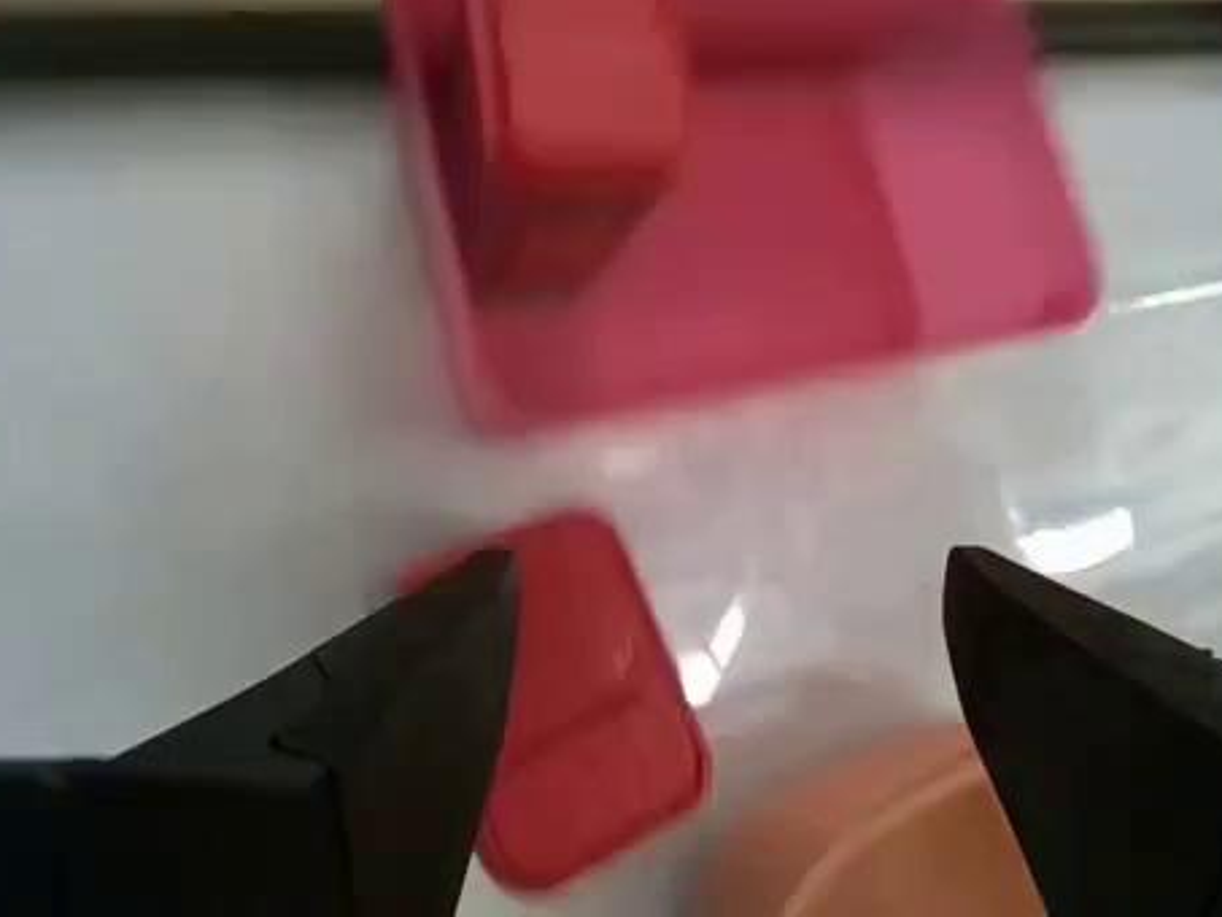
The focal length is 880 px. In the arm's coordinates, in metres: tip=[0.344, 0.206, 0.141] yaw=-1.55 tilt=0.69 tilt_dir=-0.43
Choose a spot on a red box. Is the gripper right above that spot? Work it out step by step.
Red box: at (578, 702)
Going straight down, the gripper lands at: (601, 620)
Offset right in the image ≈ -0.004 m
Offset up in the image ≈ -0.015 m
Image right, in the arm's axes = (cos(yaw), sin(yaw)) = (cos(-1.55), sin(-1.55)) = (0.021, -1.000)
Image up, in the arm's axes = (-sin(yaw), cos(yaw)) = (1.000, 0.021)
Move = offset right × image right + offset up × image up = -0.004 × (0.021, -1.000) + (-0.015) × (1.000, 0.021) = (-0.015, 0.004) m
New position = tip + move = (0.344, 0.206) + (-0.015, 0.004) = (0.329, 0.210) m
Length of the move = √((-0.015)² + 0.004²) = 0.016 m
Lined up (within 0.02 m)? 0.016 < 0.02, so yes
